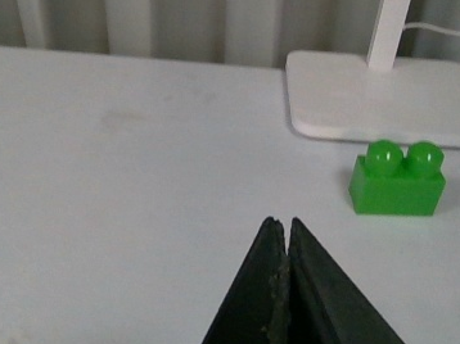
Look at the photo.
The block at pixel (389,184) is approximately 6.8cm in width.
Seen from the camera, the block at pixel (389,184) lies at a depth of 39.2cm.
